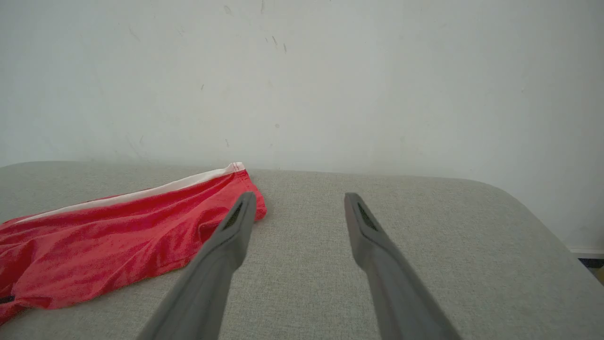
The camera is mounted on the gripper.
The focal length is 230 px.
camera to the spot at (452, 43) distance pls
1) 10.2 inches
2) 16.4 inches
2) 16.4 inches

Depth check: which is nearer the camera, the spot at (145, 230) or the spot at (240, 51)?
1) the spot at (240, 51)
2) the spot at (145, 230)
2) the spot at (145, 230)

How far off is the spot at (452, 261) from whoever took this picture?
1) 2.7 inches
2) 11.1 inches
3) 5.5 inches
2) 11.1 inches

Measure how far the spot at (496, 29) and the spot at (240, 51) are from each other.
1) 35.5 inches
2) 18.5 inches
2) 18.5 inches

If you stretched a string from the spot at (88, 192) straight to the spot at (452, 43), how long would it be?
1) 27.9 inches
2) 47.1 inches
1) 27.9 inches

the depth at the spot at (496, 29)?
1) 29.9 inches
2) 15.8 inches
2) 15.8 inches

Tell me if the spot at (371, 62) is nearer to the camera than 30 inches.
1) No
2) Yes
2) Yes

